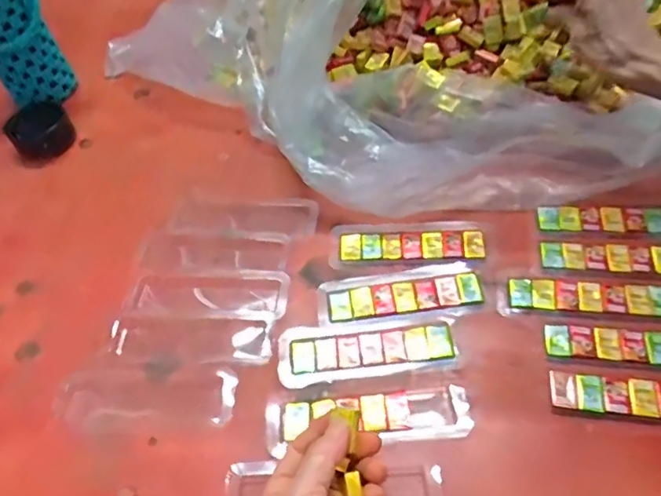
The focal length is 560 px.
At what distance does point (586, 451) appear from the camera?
1.205 feet

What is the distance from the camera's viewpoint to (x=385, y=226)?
1.605ft

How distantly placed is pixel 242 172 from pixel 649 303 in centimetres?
37.4

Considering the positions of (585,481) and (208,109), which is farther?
(208,109)

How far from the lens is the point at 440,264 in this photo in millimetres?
456

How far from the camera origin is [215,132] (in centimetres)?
59.2

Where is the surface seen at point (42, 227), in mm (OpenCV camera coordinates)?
(-277, -20, 535)

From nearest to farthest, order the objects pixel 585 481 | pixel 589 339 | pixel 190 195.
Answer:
pixel 585 481 → pixel 589 339 → pixel 190 195

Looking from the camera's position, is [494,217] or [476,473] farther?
[494,217]

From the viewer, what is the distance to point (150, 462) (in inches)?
15.43

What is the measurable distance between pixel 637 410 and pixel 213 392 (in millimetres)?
295

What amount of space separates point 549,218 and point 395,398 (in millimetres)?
210

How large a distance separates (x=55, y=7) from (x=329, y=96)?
497 mm

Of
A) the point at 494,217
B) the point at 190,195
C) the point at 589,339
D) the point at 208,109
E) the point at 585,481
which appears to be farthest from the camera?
the point at 208,109

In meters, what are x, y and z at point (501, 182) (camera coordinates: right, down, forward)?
(0.156, -0.060, 0.510)

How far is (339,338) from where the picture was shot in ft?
1.40

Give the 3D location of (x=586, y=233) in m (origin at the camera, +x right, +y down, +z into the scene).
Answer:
(0.213, -0.012, 0.464)

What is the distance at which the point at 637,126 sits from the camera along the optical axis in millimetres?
491

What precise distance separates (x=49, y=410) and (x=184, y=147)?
287 millimetres

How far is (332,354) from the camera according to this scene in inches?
16.58

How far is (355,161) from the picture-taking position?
1.677 feet

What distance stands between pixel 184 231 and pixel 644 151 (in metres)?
0.40
